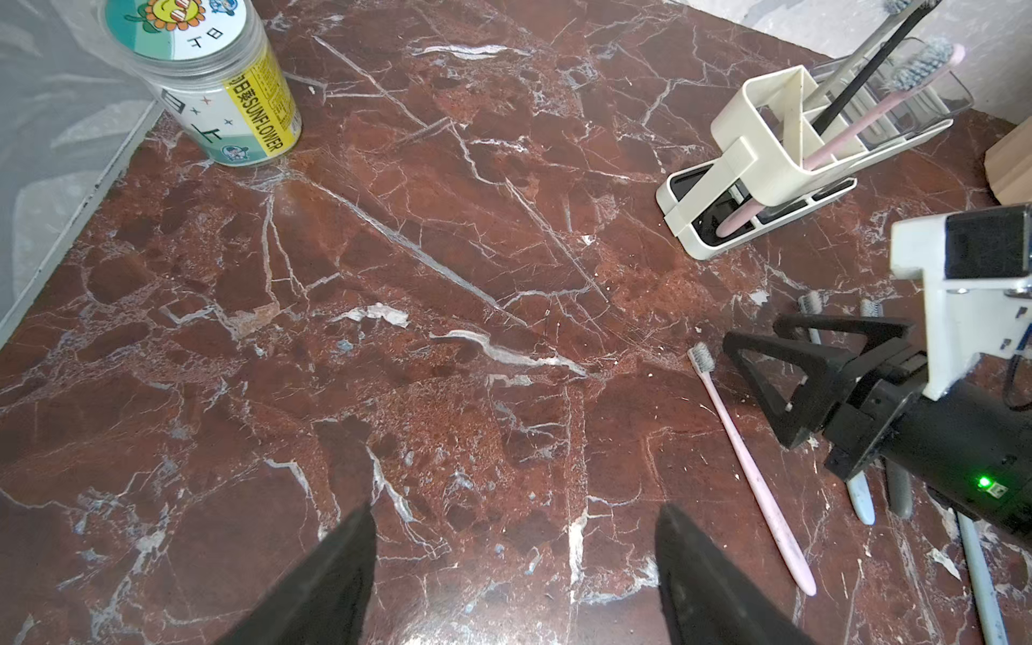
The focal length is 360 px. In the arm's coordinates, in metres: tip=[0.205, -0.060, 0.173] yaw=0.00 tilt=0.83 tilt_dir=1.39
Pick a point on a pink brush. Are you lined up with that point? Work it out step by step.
Pink brush: at (940, 55)
Going straight down, the gripper lands at: (467, 483)
Offset right in the image ≈ 0.189 m
Offset up in the image ≈ 0.175 m
Image right, in the arm's axes = (cos(yaw), sin(yaw)) = (cos(0.00), sin(0.00)) = (1.000, 0.000)
Image up, in the arm's axes = (-sin(yaw), cos(yaw)) = (0.000, 1.000)
Move = offset right × image right + offset up × image up = 0.189 × (1.000, 0.000) + 0.175 × (0.000, 1.000) = (0.189, 0.175) m
New position = tip + move = (0.205, -0.060) + (0.189, 0.175) = (0.394, 0.115) m
Distance to move = √(0.189² + 0.175²) = 0.258 m
Lined up (within 0.02 m)? 0.258 ≥ 0.02, so no
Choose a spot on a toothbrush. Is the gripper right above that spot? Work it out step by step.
Toothbrush: at (704, 364)
Going straight down, the gripper lands at: (467, 483)
Offset right in the image ≈ 0.197 m
Offset up in the image ≈ 0.087 m
Image right, in the arm's axes = (cos(yaw), sin(yaw)) = (cos(0.00), sin(0.00)) = (1.000, 0.000)
Image up, in the arm's axes = (-sin(yaw), cos(yaw)) = (0.000, 1.000)
Move = offset right × image right + offset up × image up = 0.197 × (1.000, 0.000) + 0.087 × (0.000, 1.000) = (0.197, 0.087) m
New position = tip + move = (0.205, -0.060) + (0.197, 0.087) = (0.402, 0.027) m
Distance to move = √(0.197² + 0.087²) = 0.215 m
Lined up (within 0.02 m)? 0.215 ≥ 0.02, so no
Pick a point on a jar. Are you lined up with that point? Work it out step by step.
Jar: at (195, 48)
Going straight down, the gripper lands at: (467, 483)
Offset right in the image ≈ -0.181 m
Offset up in the image ≈ 0.236 m
Image right, in the arm's axes = (cos(yaw), sin(yaw)) = (cos(0.00), sin(0.00)) = (1.000, 0.000)
Image up, in the arm's axes = (-sin(yaw), cos(yaw)) = (0.000, 1.000)
Move = offset right × image right + offset up × image up = -0.181 × (1.000, 0.000) + 0.236 × (0.000, 1.000) = (-0.181, 0.236) m
New position = tip + move = (0.205, -0.060) + (-0.181, 0.236) = (0.024, 0.176) m
Distance to move = √((-0.181)² + 0.236²) = 0.297 m
Lined up (within 0.02 m)? 0.297 ≥ 0.02, so no
